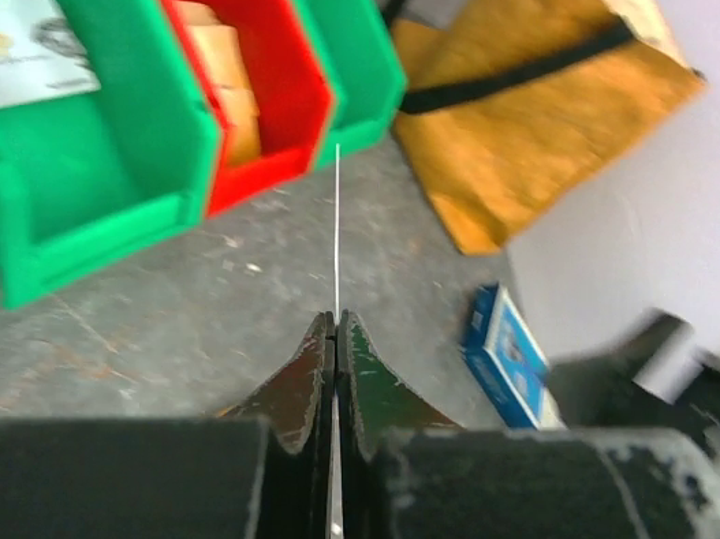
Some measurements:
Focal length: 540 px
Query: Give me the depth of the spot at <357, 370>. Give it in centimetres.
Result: 10.2 cm.
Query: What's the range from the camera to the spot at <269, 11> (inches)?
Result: 14.6 in.
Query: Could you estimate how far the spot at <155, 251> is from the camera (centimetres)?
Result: 33.2 cm.
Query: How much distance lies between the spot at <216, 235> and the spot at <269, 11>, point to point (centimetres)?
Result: 16.3 cm.
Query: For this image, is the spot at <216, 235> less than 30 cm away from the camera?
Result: No.
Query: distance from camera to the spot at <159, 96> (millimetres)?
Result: 289 mm.
